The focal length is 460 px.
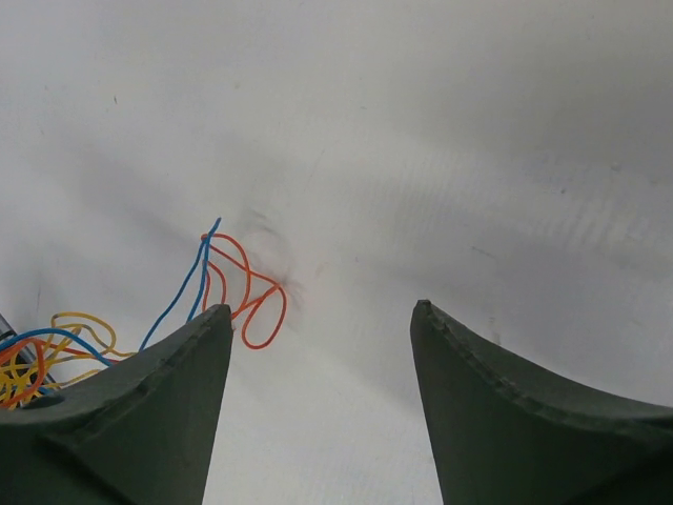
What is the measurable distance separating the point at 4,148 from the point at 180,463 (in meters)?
0.515

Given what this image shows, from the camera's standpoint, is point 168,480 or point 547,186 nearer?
point 168,480

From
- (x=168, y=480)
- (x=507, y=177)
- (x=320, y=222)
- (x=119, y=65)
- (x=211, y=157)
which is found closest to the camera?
(x=168, y=480)

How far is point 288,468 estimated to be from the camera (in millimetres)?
256

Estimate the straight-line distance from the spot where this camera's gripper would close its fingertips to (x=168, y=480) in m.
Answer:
0.073

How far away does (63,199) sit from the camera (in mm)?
396

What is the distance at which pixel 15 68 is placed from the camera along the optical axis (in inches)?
17.51

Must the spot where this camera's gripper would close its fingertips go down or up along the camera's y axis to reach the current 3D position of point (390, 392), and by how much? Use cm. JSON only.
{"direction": "down", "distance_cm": 4.8}

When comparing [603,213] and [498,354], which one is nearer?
[498,354]

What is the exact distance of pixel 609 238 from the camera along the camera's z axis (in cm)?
16.4

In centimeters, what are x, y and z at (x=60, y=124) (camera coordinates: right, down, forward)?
(-24.5, -11.3, 39.4)

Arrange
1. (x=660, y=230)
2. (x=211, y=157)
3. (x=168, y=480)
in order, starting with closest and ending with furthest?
(x=168, y=480), (x=660, y=230), (x=211, y=157)

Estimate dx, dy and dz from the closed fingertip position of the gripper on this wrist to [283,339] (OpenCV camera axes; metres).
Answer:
(-0.025, 0.030, 0.105)

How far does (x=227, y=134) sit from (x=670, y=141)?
0.711ft

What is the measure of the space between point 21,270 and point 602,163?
514 millimetres

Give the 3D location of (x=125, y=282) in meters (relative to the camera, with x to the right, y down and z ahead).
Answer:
(-0.162, 0.023, 0.343)

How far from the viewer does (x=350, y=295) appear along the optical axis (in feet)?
0.746

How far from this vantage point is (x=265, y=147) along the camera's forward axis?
256 mm

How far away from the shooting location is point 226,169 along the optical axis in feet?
0.900

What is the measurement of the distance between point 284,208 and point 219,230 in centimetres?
5.5

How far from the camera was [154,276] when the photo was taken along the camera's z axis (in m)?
0.322

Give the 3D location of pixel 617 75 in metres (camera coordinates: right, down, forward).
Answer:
(0.098, -0.062, 0.160)

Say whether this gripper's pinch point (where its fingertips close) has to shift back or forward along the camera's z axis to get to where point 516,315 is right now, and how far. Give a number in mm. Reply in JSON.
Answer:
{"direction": "forward", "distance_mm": 34}

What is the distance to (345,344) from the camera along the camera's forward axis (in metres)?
0.230

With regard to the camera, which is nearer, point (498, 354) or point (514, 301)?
point (498, 354)

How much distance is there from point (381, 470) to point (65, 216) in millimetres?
343

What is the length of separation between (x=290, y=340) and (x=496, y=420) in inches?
7.22
